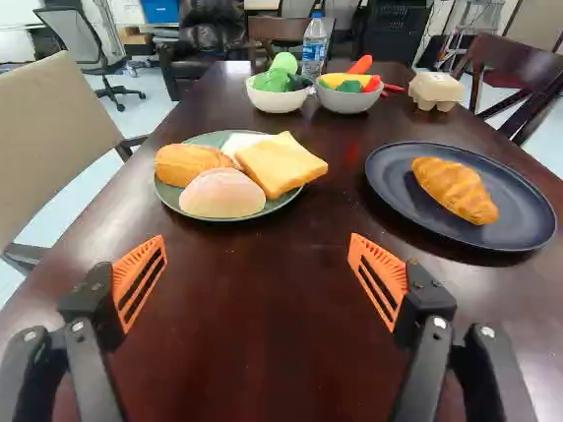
**Along its longest axis, how long is the pink bun at 221,193?
(1) 39.4 cm
(2) 75.2 cm
(3) 10.8 cm
(4) 20.6 cm**
3

**Would the pink bun at 221,193 make it through a 4.7 cm-wide passage?
(1) Yes
(2) No**
2

**Camera distance of the brown table at 258,333?
(1) 22.1 cm
(2) 38.6 cm**
1

**Give me the depth of the grey bowl at 346,102.
(1) 122.5 cm
(2) 56.1 cm**
2

**What's the range from the camera to the brown roll at 191,161?
(1) 34.8 cm
(2) 22.3 cm
(3) 54.3 cm
(4) 84.9 cm**
1

